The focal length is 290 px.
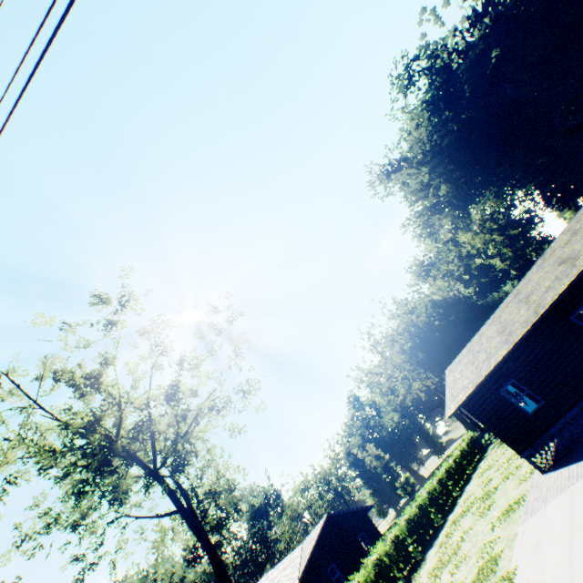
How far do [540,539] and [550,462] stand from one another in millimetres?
6856

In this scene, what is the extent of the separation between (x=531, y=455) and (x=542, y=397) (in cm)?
308

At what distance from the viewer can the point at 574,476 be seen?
11609mm

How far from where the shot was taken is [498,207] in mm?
44531

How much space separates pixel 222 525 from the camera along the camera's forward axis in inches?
754

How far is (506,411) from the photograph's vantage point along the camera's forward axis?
15.6 meters

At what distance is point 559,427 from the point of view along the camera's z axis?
14234 millimetres

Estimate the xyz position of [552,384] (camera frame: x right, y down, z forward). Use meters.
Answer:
(12.88, 4.61, 14.39)

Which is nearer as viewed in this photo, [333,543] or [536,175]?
[333,543]

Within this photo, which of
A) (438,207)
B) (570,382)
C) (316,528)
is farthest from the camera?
(438,207)

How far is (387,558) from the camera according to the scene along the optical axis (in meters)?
21.3

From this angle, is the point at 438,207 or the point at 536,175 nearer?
the point at 536,175

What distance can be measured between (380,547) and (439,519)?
8.13 meters

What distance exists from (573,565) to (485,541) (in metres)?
7.92

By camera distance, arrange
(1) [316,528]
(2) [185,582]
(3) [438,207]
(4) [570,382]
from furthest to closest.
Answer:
(2) [185,582] → (3) [438,207] → (1) [316,528] → (4) [570,382]

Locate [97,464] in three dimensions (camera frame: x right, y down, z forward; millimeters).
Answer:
(-11092, 9891, 16703)

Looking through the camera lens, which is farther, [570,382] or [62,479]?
[62,479]

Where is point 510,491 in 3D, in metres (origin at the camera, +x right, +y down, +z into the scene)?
(12.51, 11.41, 16.64)

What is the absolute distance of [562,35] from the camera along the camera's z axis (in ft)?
81.8

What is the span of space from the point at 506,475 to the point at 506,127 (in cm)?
3243

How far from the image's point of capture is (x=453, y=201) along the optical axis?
38875mm

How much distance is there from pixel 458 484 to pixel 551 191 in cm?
4116

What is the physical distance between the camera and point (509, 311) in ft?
58.3
